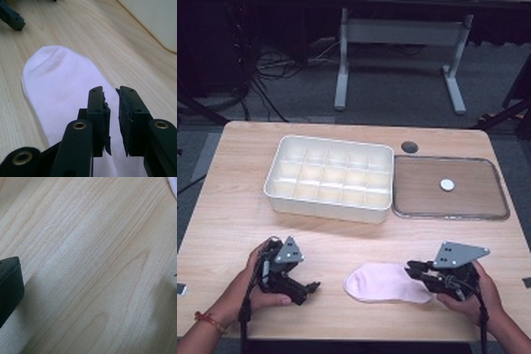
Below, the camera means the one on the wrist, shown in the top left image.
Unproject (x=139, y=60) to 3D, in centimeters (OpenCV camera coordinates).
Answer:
(6.6, -3.5, 20.2)

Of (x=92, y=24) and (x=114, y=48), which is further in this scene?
(x=92, y=24)

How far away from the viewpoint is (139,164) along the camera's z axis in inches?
4.96

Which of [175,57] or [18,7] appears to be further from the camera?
[18,7]

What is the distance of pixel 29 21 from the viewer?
25.4cm

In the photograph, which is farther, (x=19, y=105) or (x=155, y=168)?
(x=19, y=105)

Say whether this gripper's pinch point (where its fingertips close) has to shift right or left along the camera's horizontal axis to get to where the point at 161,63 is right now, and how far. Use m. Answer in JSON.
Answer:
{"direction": "right", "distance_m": 0.077}

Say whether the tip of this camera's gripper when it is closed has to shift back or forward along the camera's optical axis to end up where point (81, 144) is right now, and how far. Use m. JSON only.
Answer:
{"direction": "back", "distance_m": 0.059}

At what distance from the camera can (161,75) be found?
18.7cm

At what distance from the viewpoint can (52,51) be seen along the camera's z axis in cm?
20.0

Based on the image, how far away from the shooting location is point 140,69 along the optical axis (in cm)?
19.3

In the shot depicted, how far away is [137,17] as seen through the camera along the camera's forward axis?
0.795ft

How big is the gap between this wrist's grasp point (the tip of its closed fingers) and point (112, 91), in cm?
6.1

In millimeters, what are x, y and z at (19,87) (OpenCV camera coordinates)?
(-76, -1, 183)

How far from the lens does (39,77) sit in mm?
181

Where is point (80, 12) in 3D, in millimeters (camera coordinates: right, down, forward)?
(-14, -125, 266)

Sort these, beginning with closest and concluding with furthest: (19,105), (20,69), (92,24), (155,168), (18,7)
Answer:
(155,168) < (19,105) < (20,69) < (92,24) < (18,7)

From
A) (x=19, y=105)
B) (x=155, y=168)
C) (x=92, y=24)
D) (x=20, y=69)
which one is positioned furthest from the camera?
(x=92, y=24)

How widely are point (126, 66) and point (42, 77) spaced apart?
0.329 feet

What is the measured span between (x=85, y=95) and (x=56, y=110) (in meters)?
0.033

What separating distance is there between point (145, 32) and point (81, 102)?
0.153m

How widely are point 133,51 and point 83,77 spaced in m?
0.084

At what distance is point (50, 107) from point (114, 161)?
79mm

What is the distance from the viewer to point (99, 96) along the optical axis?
0.261 feet

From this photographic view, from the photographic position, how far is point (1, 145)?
14.7 centimetres

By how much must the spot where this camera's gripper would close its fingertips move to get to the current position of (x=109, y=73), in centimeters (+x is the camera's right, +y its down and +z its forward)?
(1.0, -2.5, 7.9)
